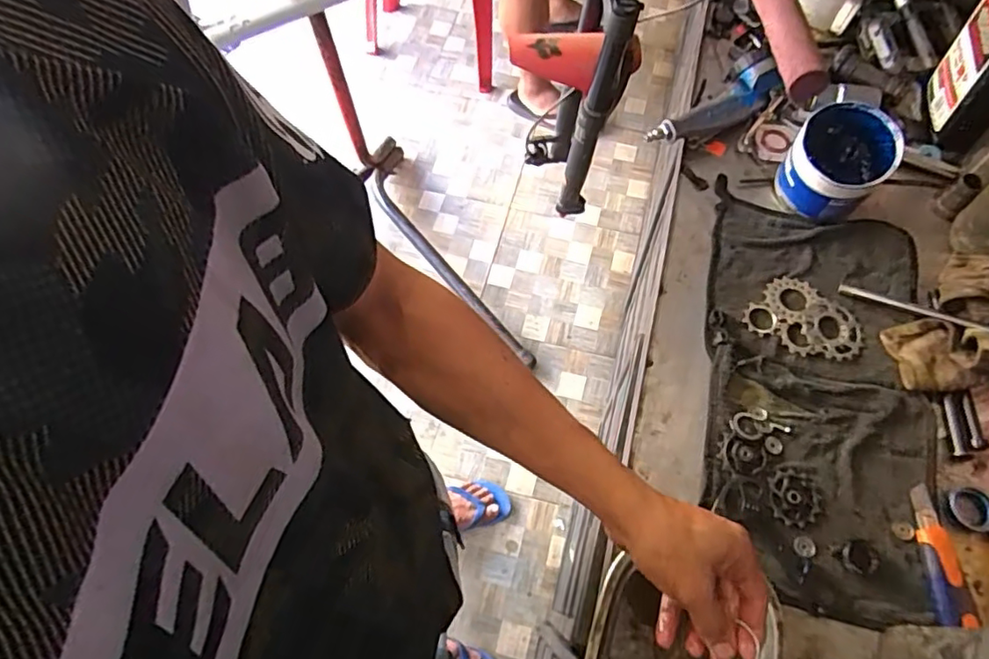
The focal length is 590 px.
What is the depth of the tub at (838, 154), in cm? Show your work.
Opposite edges: (870, 106), (808, 220)
Real size ~ 14.4 cm
Size in the image = sqrt((870 - 808)**2 + (220 - 106)**2) = 130 px
Depth = focal length * real size / size in the image = 590 * 14.4 / 130 = 65.4 cm
